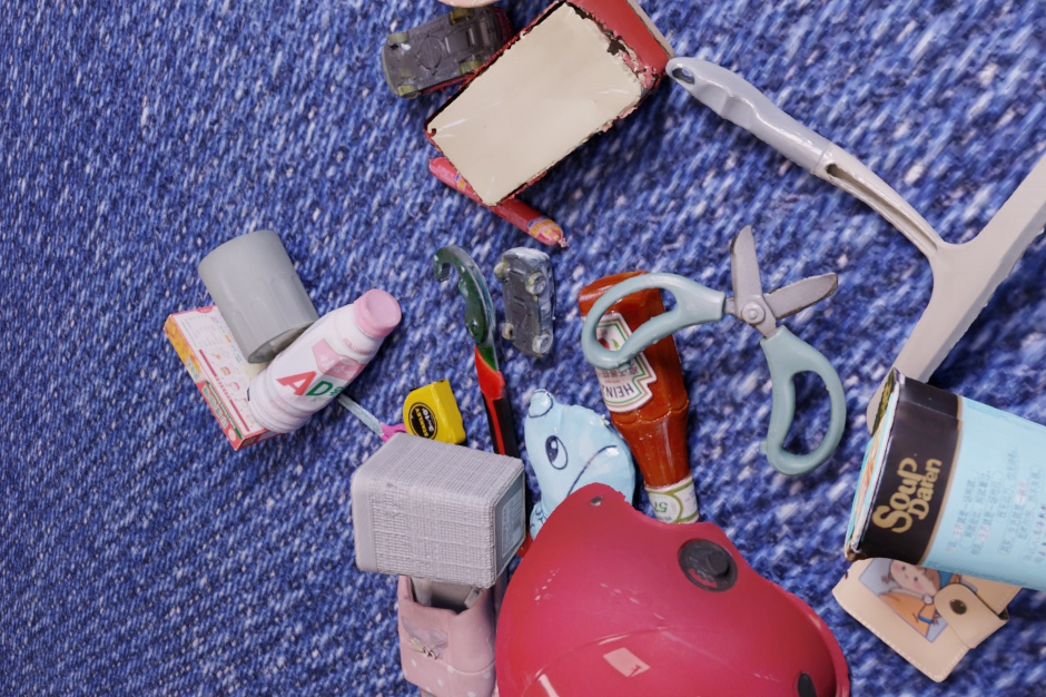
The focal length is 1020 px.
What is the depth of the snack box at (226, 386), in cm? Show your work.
Endpoints: (189, 310), (267, 439)
Actual size ≈ 15.3 cm
Size in the image = √((267 − 189)² + (439 − 310)²) = 151 px
Depth = focal length × actual size / size in the image = 1020 × 15.3 / 151 = 103.4 cm
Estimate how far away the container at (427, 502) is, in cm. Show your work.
Endpoints: (351, 511), (526, 511)
Actual size ≈ 13.8 cm
Size in the image = 526 − 351 = 175 px
Depth = focal length × actual size / size in the image = 1020 × 13.8 / 175 = 80.4 cm
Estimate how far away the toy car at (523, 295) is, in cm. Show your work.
Endpoints: (520, 247), (534, 357)
Actual size ≈ 8.6 cm
Size in the image = √((534 − 520)² + (357 − 247)²) = 111 px
Depth = focal length × actual size / size in the image = 1020 × 8.6 / 111 = 79.0 cm
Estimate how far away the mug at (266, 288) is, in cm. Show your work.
Endpoints: (230, 240), (286, 346)
Actual size ≈ 11.8 cm
Size in the image = √((286 − 230)² + (346 − 240)²) = 120 px
Depth = focal length × actual size / size in the image = 1020 × 11.8 / 120 = 100.3 cm
